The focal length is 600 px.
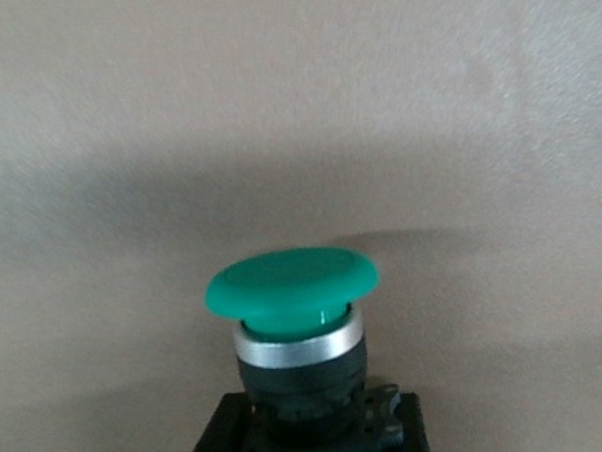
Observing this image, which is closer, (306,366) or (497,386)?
(306,366)

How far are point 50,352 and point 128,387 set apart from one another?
0.026m

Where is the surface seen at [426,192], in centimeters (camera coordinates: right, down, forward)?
(3.5, -0.9, 16.2)

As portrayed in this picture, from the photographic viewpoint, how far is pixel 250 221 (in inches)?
6.72

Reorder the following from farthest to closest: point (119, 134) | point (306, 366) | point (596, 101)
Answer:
1. point (119, 134)
2. point (596, 101)
3. point (306, 366)

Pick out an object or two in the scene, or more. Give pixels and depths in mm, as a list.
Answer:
- green cap (290, 286): 125 mm

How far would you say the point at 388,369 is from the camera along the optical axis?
0.170 m

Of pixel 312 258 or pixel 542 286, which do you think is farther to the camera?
pixel 542 286

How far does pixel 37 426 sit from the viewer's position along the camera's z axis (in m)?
0.190

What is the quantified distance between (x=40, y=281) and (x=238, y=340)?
0.083 meters

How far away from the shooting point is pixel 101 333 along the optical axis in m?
0.183

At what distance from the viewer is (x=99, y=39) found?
170mm

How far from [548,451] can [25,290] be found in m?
0.160

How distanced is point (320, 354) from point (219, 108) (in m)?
0.079

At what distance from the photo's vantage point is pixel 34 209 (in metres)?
0.180

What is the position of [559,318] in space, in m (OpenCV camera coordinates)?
(0.072, 0.026, 0.161)

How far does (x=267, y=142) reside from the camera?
0.167 meters

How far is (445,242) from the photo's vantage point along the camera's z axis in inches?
6.41
